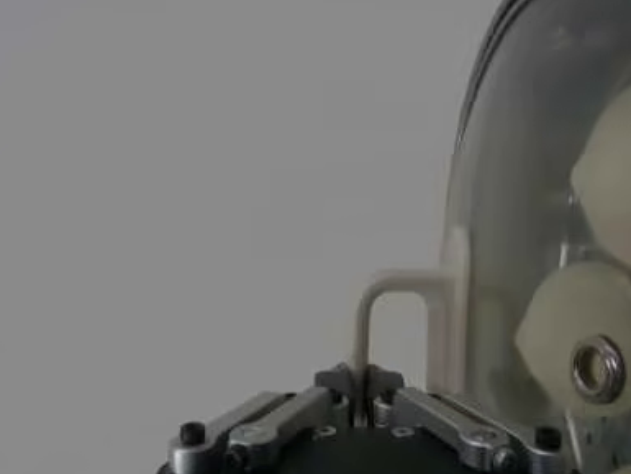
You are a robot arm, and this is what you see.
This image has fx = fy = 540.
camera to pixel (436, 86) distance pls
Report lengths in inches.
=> 21 in
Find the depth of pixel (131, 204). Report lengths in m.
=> 0.52 m
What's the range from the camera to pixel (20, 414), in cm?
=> 51 cm
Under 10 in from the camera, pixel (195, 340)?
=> No
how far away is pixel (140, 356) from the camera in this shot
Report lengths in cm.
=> 52 cm
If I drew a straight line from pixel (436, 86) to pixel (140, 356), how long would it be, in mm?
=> 386 mm
